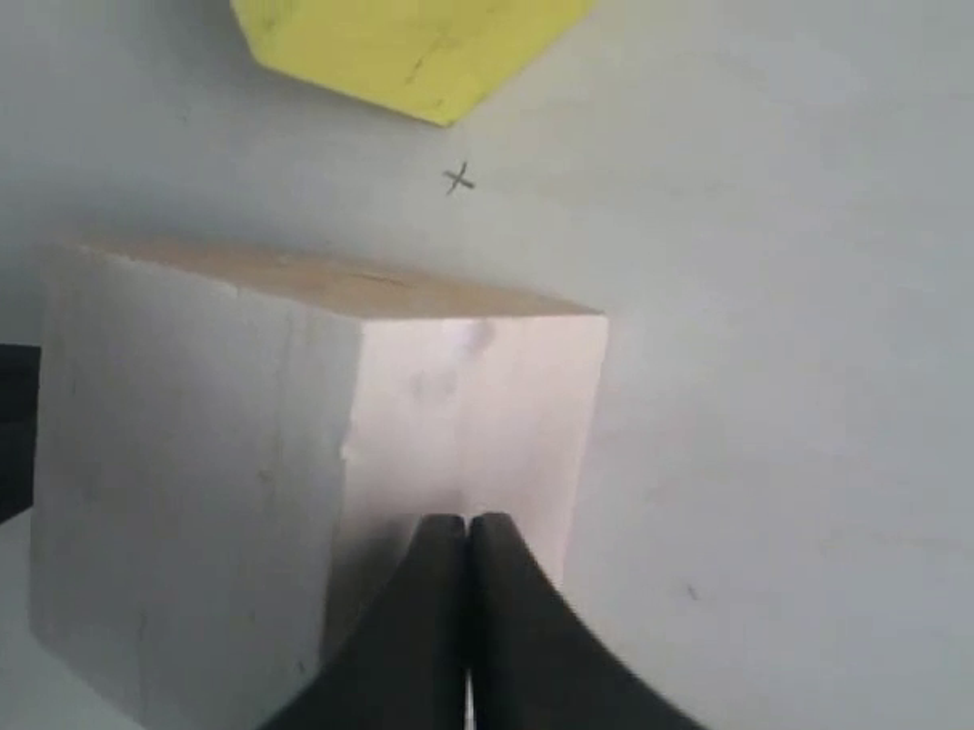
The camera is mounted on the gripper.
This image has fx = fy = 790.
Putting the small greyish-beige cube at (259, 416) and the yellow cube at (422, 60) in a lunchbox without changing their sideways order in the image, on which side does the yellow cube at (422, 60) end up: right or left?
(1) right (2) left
1
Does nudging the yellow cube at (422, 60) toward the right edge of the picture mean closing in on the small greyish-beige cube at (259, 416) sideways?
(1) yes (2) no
2
